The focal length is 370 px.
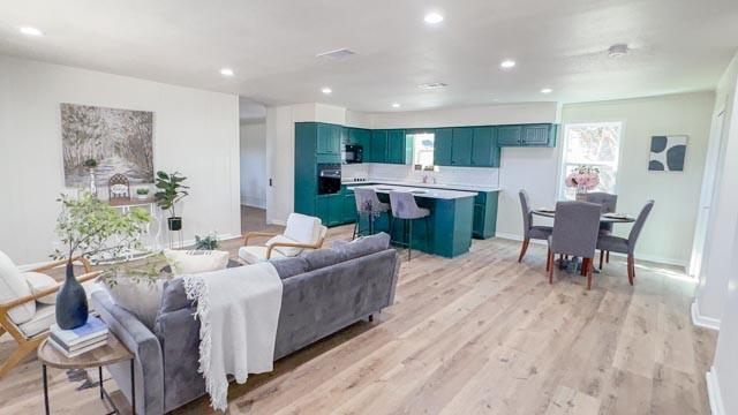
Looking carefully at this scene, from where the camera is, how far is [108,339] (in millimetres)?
1921

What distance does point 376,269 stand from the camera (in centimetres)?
309

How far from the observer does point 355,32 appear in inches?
118

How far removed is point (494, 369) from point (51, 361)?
8.53 ft

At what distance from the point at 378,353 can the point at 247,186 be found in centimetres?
860

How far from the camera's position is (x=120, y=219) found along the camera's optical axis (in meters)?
1.91

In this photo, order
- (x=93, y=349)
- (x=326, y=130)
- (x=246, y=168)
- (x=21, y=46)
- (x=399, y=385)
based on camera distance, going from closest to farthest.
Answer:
(x=93, y=349) → (x=399, y=385) → (x=21, y=46) → (x=326, y=130) → (x=246, y=168)

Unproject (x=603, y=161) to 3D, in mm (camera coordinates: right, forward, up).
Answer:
(3873, 6098, 752)

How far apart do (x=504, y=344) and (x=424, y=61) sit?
2819 millimetres

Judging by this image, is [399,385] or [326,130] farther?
[326,130]

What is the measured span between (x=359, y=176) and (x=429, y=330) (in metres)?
5.84

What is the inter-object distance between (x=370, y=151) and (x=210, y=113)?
3824 mm

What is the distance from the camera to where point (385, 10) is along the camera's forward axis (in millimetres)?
2555

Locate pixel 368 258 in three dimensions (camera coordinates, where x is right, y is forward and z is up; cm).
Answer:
(0, 301, -42)

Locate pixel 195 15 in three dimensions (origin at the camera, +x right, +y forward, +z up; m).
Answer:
(-1.27, 2.71, 1.41)

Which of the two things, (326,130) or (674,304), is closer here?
(674,304)

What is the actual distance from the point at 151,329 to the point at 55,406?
0.81 metres

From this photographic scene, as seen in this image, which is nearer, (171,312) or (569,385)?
(171,312)

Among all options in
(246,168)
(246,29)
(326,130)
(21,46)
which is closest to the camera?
(246,29)

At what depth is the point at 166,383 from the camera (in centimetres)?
195

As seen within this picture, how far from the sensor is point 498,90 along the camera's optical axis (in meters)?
5.34

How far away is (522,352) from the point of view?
292 cm

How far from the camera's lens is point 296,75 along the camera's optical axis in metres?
4.63
